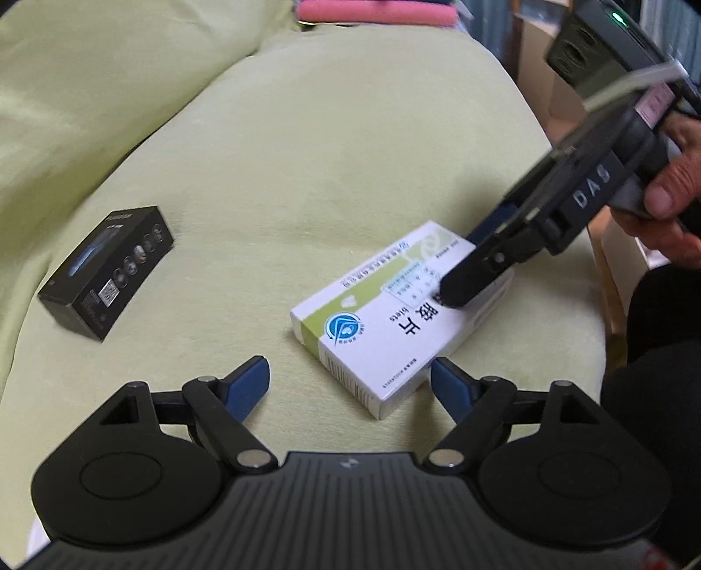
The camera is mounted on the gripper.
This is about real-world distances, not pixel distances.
What's the distance between the spot at (x=125, y=290) and the spot at (x=511, y=174)? Answer in a sentence.
The spot at (x=125, y=290) and the spot at (x=511, y=174) sit about 14.1 inches from each other.
What's the distance between the spot at (x=142, y=389) and the spot at (x=182, y=509)? Answer in a sentence.
The spot at (x=142, y=389) and the spot at (x=182, y=509) sit about 2.3 inches from each other.
What's the distance between the spot at (x=133, y=340) and the spot at (x=495, y=336)? Answer in a sentence.
The spot at (x=133, y=340) and the spot at (x=495, y=336) sit about 9.4 inches from each other.
